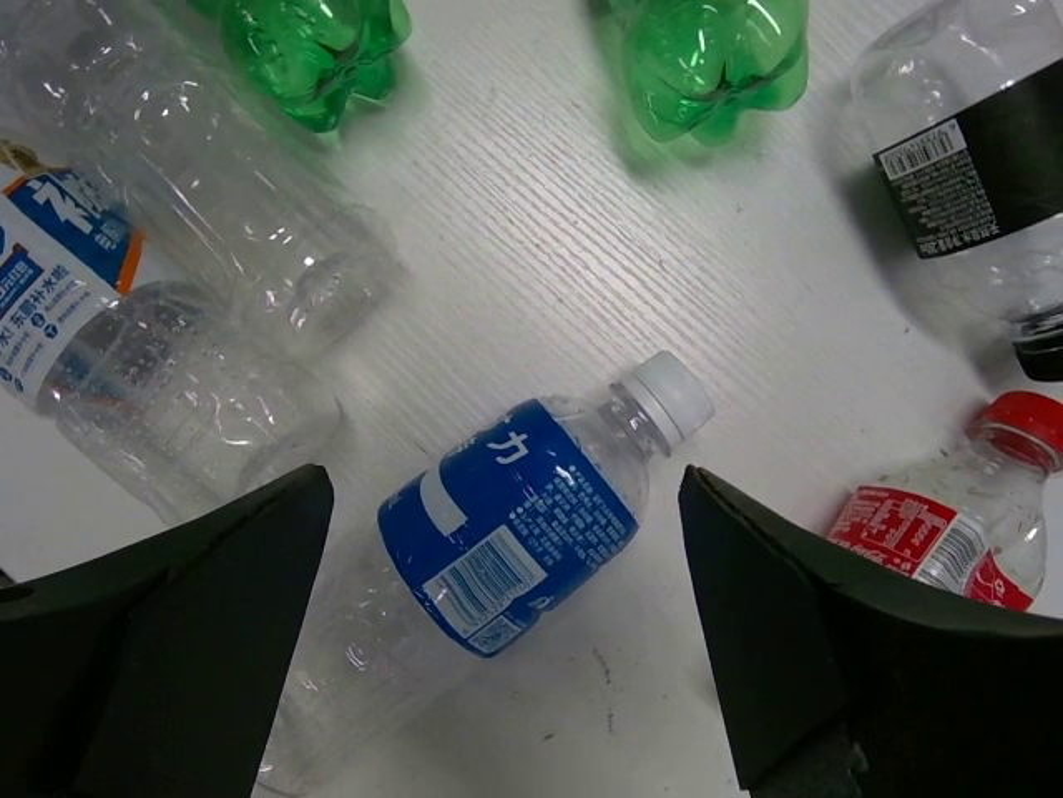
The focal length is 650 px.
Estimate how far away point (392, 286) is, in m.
0.260
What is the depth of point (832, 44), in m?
0.254
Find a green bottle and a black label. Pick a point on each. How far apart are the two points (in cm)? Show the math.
Green bottle: pixel (703, 62), depth ~ 20.3 cm
Black label: pixel (975, 178), depth ~ 20.4 cm
Gap across the image ~ 9.4 cm
Depth gap = 20.4 - 20.3 = 0.1 cm
Total distance = sqrt(gap across the image**2 + depth gap**2) = sqrt(9.4**2 + 0.1**2) = 9.4 cm
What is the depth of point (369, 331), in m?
0.261
